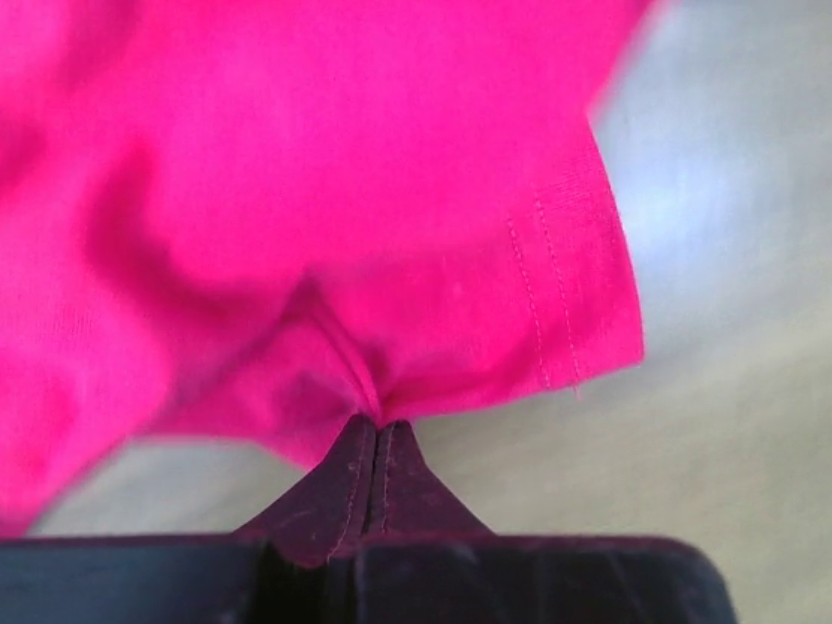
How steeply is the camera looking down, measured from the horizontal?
73°
